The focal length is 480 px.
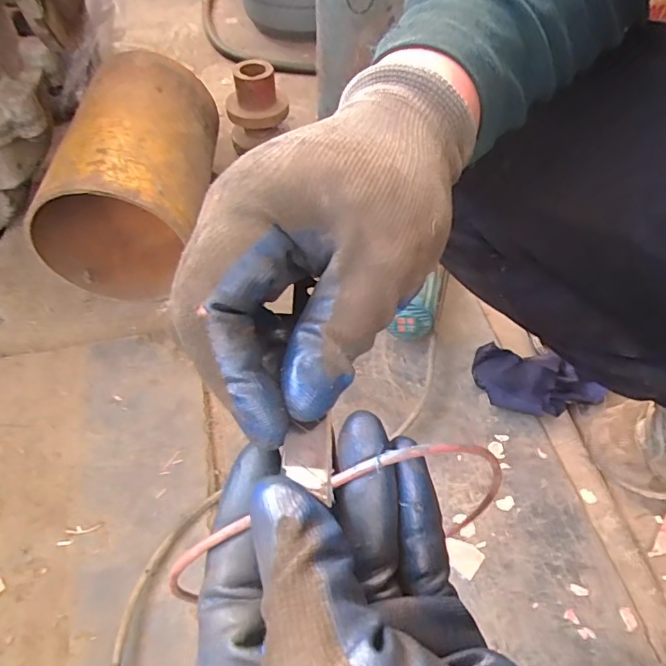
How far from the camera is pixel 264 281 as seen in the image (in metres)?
0.161

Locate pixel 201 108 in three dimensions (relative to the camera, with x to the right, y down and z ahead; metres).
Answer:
(-0.215, -0.366, 0.776)

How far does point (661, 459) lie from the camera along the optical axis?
51.0 cm

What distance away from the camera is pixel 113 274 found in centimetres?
76.8

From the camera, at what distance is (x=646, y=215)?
0.986ft

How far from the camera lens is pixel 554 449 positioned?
23.04 inches

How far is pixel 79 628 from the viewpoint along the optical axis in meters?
0.482

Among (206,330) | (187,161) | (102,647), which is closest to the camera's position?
(206,330)

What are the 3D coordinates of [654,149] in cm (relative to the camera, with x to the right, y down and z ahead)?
(19.9, -11.3, 29.4)

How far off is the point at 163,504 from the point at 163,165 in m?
0.437

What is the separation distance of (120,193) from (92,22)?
673 mm

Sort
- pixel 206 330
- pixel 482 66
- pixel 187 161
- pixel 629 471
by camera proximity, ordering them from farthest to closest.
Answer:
pixel 187 161, pixel 629 471, pixel 482 66, pixel 206 330

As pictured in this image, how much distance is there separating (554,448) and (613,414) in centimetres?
8.8

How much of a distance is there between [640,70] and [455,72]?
0.163 m

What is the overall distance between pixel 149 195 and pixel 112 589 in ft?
1.497

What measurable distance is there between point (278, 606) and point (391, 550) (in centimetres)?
5.6

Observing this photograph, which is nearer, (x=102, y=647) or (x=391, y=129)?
(x=391, y=129)

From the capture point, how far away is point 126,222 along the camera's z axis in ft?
2.632

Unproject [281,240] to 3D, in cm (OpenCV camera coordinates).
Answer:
(-1.8, -3.2, 16.5)

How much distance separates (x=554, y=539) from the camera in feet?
1.724

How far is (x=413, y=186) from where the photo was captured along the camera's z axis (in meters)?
0.178

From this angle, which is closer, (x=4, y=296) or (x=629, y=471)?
(x=629, y=471)

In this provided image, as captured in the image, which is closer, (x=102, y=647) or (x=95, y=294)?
(x=102, y=647)
